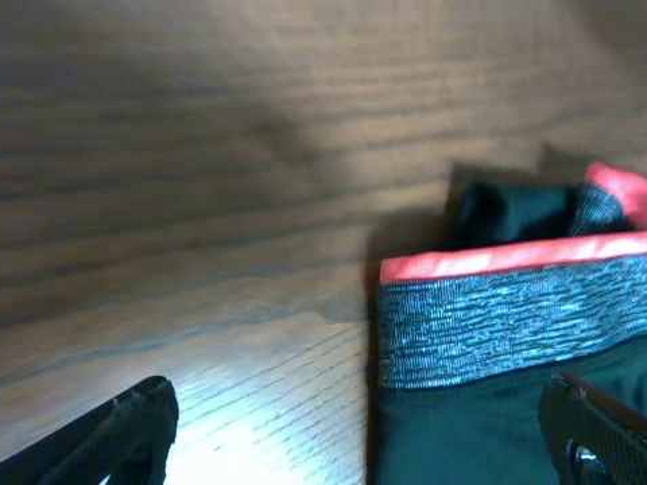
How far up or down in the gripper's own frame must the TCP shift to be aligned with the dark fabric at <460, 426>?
Down by 5.9 cm
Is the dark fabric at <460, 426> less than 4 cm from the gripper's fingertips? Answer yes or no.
No
